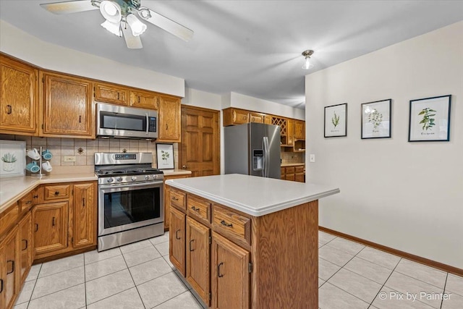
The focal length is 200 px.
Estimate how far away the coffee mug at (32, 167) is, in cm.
235.4
